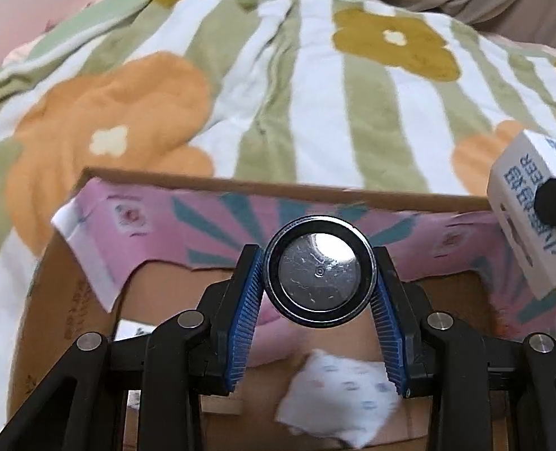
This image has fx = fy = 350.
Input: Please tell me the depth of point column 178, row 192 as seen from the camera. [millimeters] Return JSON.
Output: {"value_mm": 202}
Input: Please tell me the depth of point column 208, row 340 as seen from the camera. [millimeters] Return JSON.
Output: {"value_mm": 82}
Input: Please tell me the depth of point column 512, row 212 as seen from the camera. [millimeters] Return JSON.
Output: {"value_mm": 125}
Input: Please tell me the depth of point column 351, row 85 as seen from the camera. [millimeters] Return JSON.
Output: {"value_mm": 423}
